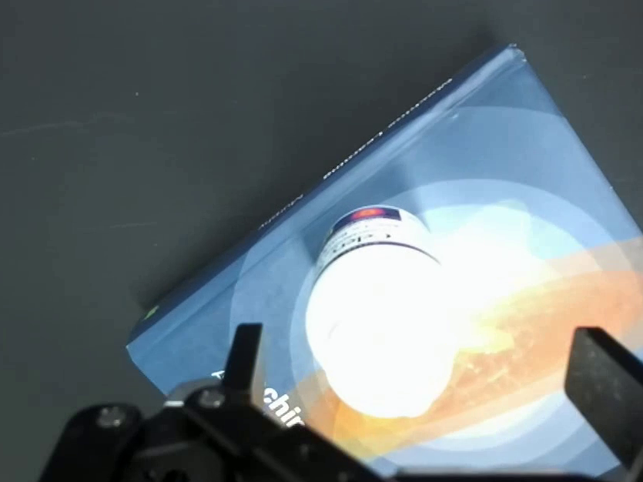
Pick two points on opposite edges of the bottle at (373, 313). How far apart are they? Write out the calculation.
Physical span ≈ 4.9 cm
Opposite edges: (305, 324), (447, 303)
Apparent span = sqrt((447 - 305)^2 + (324 - 303)^2) = 144 px
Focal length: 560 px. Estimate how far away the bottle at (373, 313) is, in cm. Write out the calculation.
Depth = focal length * physical span / apparent span = 560 * 4.9 / 144 = 19.1 cm
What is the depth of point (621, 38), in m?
0.27
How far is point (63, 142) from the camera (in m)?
0.30
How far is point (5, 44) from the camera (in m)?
0.29
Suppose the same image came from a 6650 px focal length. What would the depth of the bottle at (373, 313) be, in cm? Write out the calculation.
Depth = focal length * physical span / apparent span = 6650 * 4.9 / 144 = 226.3 cm
